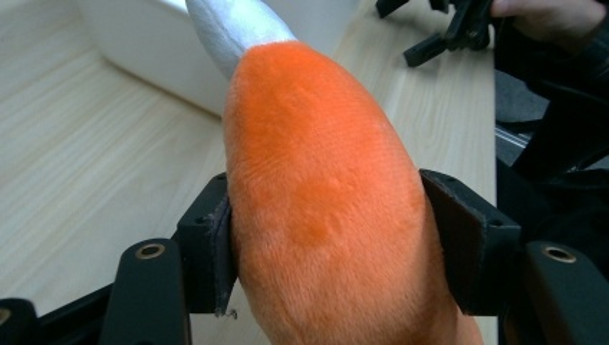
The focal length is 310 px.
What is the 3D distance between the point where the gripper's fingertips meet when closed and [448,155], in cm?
21.5

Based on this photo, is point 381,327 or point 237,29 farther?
point 237,29

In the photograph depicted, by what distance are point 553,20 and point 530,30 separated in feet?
0.079

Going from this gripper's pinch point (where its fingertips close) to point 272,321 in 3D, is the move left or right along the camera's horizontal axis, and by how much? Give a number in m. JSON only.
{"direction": "left", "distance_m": 0.017}

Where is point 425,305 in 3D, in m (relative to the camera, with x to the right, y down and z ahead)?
(0.028, 0.030, 0.071)

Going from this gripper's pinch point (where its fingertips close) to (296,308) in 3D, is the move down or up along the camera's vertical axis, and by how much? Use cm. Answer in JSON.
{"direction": "down", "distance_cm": 2.2}

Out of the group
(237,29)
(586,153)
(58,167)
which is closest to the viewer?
(237,29)

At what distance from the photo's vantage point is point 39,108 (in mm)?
218

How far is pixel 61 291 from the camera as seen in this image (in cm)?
16.3

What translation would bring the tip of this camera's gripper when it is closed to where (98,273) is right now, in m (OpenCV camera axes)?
(-0.124, 0.049, 0.058)

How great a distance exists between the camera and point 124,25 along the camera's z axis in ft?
0.679

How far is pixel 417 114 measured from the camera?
0.310m

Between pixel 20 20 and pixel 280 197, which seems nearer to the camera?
pixel 280 197

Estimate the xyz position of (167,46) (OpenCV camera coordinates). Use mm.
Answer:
(-91, -83, 205)

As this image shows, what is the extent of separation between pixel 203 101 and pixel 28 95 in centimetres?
12.3

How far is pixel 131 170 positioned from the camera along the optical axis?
209 mm

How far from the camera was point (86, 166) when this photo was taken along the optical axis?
204 millimetres

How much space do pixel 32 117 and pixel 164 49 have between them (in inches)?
4.09

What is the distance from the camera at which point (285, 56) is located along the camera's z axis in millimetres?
89

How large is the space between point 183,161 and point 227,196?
154mm

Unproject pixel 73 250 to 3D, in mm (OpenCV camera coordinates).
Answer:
(-130, 44, 175)

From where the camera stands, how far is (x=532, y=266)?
0.061 m

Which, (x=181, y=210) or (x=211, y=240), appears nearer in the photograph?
(x=211, y=240)

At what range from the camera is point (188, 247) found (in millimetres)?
69

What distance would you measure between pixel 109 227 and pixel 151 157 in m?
0.055

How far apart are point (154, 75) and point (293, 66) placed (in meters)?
0.188

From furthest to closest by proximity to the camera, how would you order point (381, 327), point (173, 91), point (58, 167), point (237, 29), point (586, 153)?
point (586, 153)
point (173, 91)
point (58, 167)
point (237, 29)
point (381, 327)
